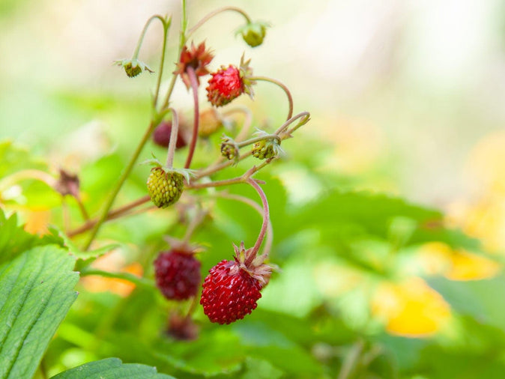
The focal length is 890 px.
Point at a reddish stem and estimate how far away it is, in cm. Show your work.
Position in the image: (195, 114)
Endpoints: (188, 168), (194, 69)
Span in pixels = √((194 - 188)² + (168 - 69)²) = 99 px
Actual span ≈ 2.1 cm
Distance from the camera = focal length · actual span / span in pixels = 890 · 2.1 / 99 = 18.9 cm
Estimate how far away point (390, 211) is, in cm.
26.7
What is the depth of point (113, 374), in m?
0.171
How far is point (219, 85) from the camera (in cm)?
18.2
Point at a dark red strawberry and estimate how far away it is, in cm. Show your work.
Position in the image: (177, 273)
Endpoints: (169, 249), (186, 299)
Span in pixels = √((186 - 169)² + (299 - 249)²) = 53 px
Actual span ≈ 1.2 cm
Distance from the camera = focal length · actual span / span in pixels = 890 · 1.2 / 53 = 20.2 cm
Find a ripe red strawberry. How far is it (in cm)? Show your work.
Position in the image: (233, 288)
Endpoints: (208, 317), (255, 261)
Span in pixels = √((255 - 208)² + (317 - 261)²) = 73 px
Actual span ≈ 1.5 cm
Distance from the camera = focal length · actual span / span in pixels = 890 · 1.5 / 73 = 18.3 cm
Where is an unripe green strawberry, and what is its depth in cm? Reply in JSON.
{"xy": [165, 186], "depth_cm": 17.4}
